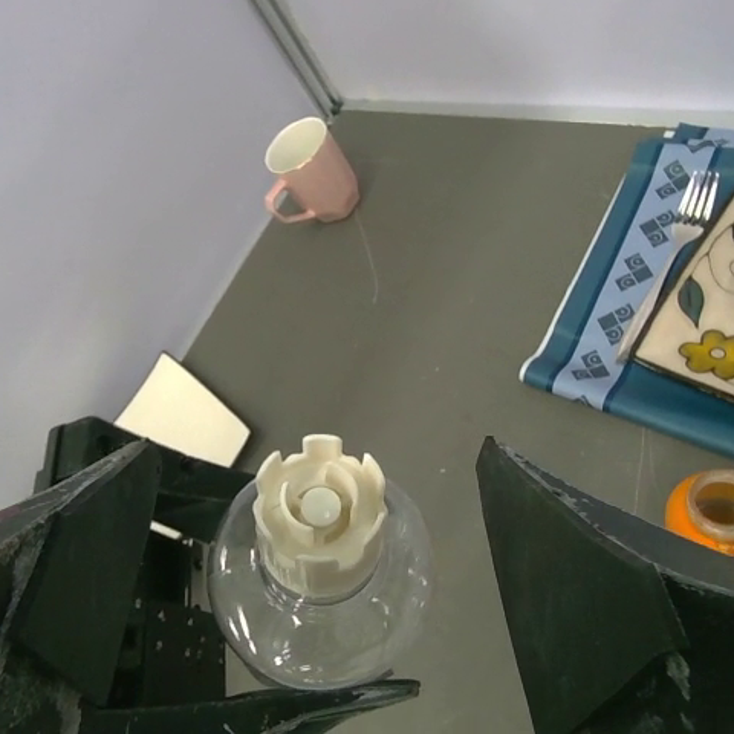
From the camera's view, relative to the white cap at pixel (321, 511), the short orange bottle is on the right.
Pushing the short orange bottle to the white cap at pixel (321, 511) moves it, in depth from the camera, closer
